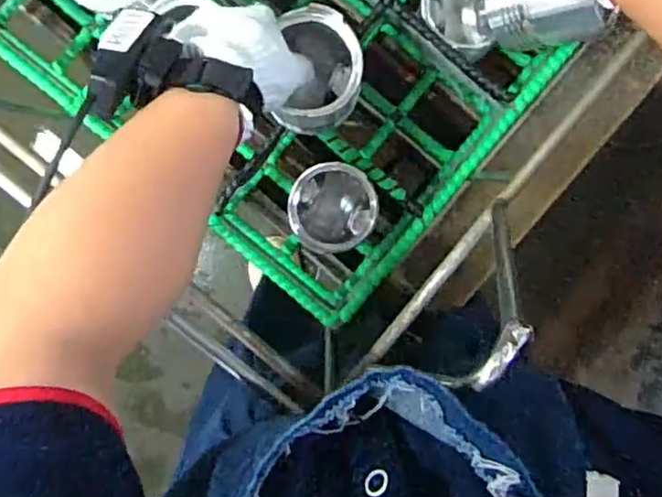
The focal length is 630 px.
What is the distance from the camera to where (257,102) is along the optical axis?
39.7 centimetres

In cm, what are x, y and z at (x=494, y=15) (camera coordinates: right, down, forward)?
(14.2, -20.3, 53.7)

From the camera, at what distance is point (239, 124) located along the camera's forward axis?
1.255 ft

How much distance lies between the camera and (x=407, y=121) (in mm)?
659

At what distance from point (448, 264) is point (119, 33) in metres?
0.254

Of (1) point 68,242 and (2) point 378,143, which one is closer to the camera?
(1) point 68,242

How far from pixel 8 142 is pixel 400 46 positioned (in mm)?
408

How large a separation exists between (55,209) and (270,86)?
6.33 inches

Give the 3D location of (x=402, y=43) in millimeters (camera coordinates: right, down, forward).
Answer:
(77, -219, 661)

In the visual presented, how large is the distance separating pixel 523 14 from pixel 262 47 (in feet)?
0.834

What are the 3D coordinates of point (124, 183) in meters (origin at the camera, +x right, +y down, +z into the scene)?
(-0.109, -0.035, 0.332)

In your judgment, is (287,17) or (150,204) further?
(287,17)

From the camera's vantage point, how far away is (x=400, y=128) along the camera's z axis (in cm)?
66.1

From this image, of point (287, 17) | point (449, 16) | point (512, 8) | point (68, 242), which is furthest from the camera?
point (449, 16)

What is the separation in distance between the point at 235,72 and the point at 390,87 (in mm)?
340

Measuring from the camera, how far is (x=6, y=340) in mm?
289

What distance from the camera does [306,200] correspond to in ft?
1.999

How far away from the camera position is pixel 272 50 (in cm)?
40.7

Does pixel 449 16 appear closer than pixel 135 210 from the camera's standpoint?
No

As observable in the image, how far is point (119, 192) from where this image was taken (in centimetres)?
33.0

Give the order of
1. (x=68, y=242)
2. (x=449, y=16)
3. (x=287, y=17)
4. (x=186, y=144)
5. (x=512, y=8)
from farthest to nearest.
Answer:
(x=449, y=16)
(x=512, y=8)
(x=287, y=17)
(x=186, y=144)
(x=68, y=242)

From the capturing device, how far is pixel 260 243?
2.203ft
